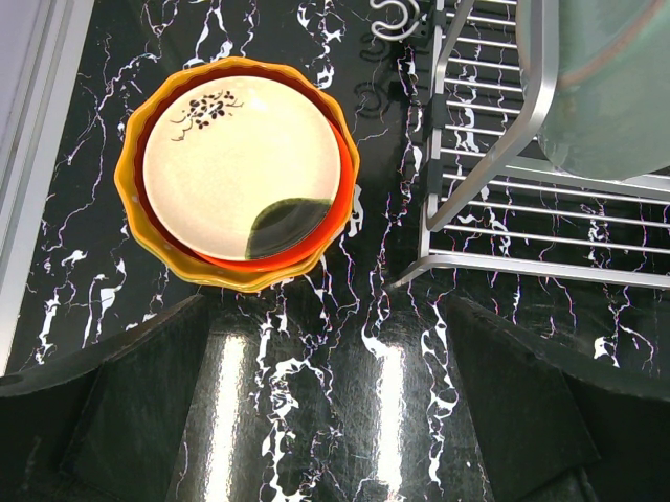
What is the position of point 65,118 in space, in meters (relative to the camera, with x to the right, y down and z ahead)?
(-0.266, -0.134, 0.395)

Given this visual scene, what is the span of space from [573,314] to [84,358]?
41.1cm

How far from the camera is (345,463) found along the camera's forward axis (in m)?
0.35

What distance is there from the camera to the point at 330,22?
430 millimetres

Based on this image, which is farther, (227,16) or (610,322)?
(227,16)

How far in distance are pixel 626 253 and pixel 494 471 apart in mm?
388

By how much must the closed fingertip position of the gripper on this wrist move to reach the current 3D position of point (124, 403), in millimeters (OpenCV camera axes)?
(-44, 13, -62)

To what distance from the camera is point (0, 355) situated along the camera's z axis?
1.144 ft

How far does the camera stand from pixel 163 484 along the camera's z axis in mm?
108

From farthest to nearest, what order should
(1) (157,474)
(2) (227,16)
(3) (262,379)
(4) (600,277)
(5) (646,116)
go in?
(2) (227,16)
(3) (262,379)
(4) (600,277)
(5) (646,116)
(1) (157,474)

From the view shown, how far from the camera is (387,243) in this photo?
15.29 inches

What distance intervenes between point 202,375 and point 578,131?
328 mm

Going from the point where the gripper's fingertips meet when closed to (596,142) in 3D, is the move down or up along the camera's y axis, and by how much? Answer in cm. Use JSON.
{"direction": "up", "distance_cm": 6.3}

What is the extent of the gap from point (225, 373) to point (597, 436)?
332 mm

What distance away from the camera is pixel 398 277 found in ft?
1.26

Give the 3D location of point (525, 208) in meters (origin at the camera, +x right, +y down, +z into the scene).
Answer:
(0.187, -0.046, 0.403)

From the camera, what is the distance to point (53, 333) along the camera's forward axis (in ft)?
1.16

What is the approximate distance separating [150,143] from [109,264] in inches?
4.93

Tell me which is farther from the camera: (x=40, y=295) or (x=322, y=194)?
(x=40, y=295)

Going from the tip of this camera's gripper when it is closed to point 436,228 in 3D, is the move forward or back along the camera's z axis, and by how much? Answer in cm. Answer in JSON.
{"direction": "forward", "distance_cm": 14.6}

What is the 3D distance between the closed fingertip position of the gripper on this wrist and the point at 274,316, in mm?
229

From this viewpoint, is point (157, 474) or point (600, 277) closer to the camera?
point (157, 474)

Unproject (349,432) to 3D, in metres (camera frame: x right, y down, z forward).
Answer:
(0.011, 0.155, 0.354)

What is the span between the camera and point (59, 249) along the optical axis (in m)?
0.37

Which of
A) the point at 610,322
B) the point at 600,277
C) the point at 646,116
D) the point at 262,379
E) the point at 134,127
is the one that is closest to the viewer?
the point at 646,116

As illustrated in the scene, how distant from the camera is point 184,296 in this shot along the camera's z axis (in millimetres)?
367

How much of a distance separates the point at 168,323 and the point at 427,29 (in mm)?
439
